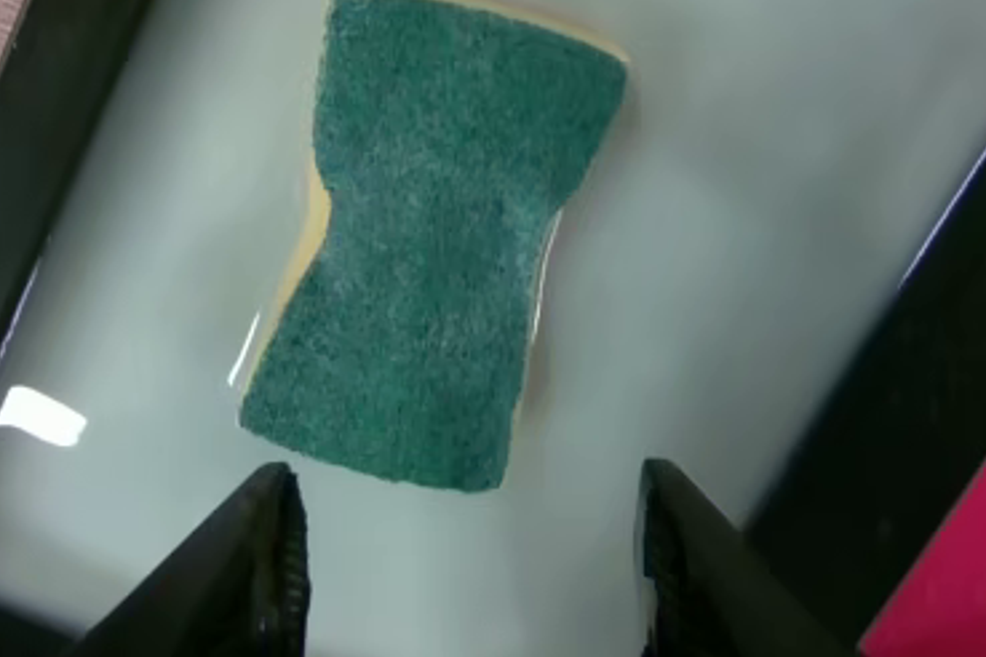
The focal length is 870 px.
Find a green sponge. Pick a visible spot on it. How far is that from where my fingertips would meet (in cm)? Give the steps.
Where the fingertips would meet: at (462, 509), depth ~ 9.5 cm
Green sponge: at (428, 241), depth ~ 15.9 cm
Forward = object depth - fingertip depth = 15.9 - 9.5 = 6.4 cm
Right of the fingertips ~ -0.7 cm
Down from the fingertips ~ -2.7 cm
Straight-line distance = sqrt(forward**2 + right**2 + down**2) = sqrt(6.4**2 + (-0.7)**2 + (-2.7)**2) = 7.0 cm
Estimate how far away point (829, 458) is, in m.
0.195
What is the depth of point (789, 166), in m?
0.189
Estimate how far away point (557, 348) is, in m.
0.195
